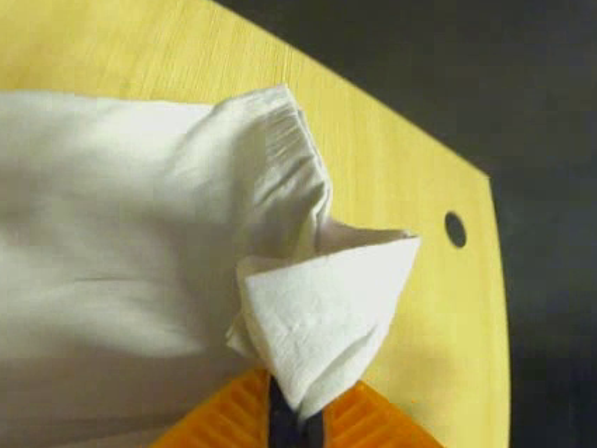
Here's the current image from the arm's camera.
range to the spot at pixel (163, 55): 0.326 meters.
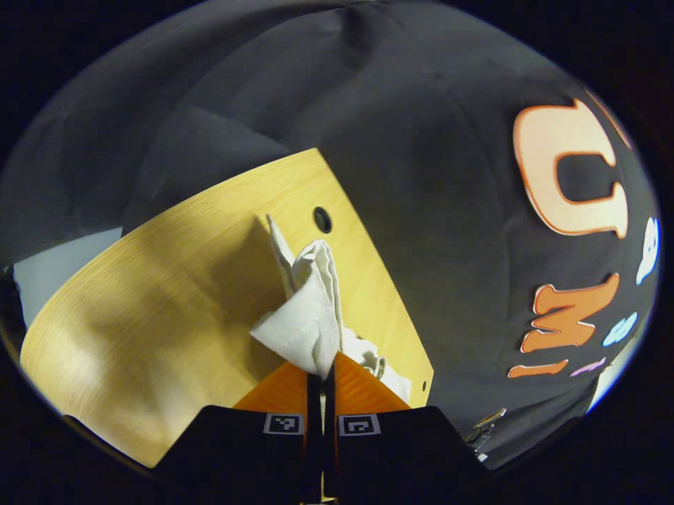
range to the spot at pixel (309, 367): 0.103 meters.
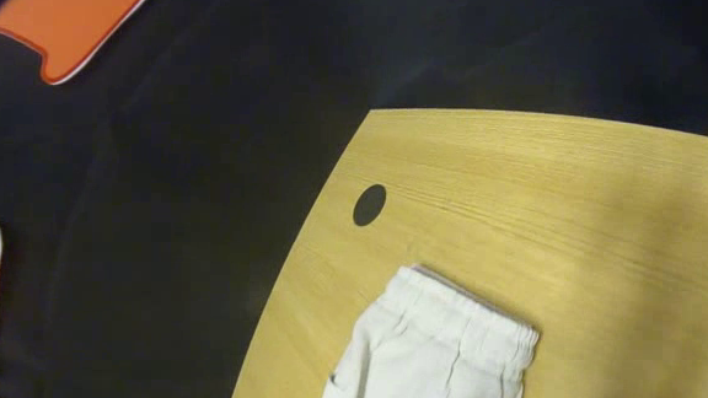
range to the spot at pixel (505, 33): 0.510 meters.
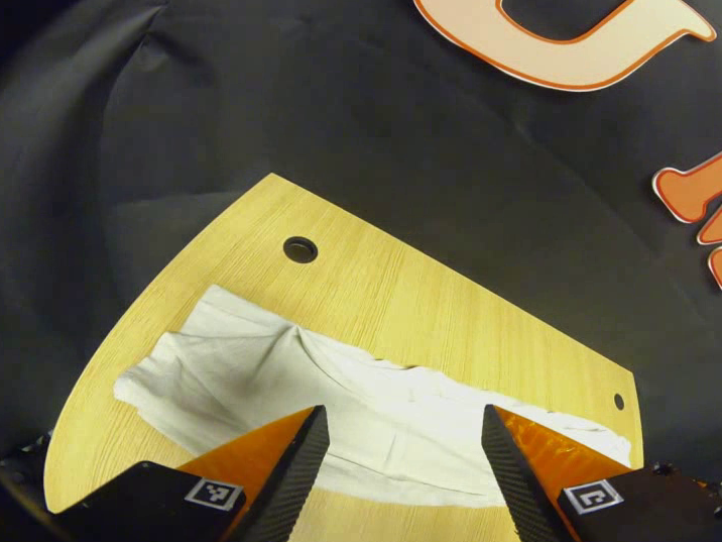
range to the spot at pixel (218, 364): 0.362 meters.
